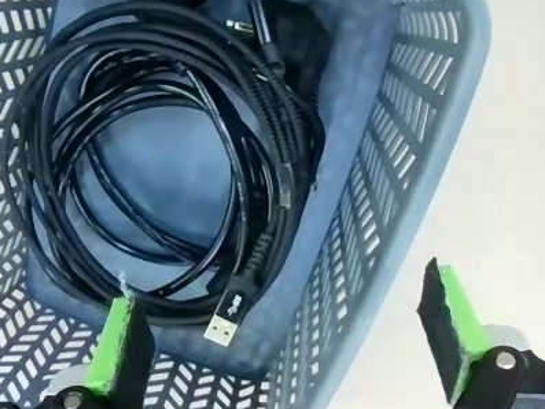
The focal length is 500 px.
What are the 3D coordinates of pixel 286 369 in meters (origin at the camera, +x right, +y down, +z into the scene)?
(0.010, 0.104, 0.304)

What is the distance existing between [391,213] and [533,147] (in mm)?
153

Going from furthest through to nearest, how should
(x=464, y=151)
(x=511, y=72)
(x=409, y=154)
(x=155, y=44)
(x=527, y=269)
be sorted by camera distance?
(x=527, y=269) > (x=464, y=151) > (x=511, y=72) > (x=155, y=44) > (x=409, y=154)

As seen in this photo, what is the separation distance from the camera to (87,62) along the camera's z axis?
0.264 m

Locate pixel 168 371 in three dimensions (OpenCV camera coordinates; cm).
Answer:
(-7.5, 12.5, 35.0)

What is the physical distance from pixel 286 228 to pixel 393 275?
0.291ft

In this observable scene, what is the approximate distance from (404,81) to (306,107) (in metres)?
0.060

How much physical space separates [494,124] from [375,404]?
9.05 inches

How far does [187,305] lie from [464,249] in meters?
0.180

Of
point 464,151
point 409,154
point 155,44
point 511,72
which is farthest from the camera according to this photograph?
point 464,151

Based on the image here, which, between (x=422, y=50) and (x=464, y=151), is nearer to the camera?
(x=422, y=50)

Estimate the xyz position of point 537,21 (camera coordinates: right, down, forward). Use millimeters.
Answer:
(158, -103, 249)

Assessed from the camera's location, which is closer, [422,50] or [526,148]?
[422,50]

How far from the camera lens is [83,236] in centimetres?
33.2

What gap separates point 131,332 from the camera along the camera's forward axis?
0.124m

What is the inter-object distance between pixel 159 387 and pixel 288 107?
8.66 inches

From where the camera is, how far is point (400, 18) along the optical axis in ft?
0.827

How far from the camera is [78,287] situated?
30.8 centimetres

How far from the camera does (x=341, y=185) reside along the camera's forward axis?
0.990 feet

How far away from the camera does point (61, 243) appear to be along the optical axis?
0.290 meters

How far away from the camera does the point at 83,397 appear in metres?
0.093

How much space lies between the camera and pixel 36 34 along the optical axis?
0.855 ft

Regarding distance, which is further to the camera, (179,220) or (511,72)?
(179,220)
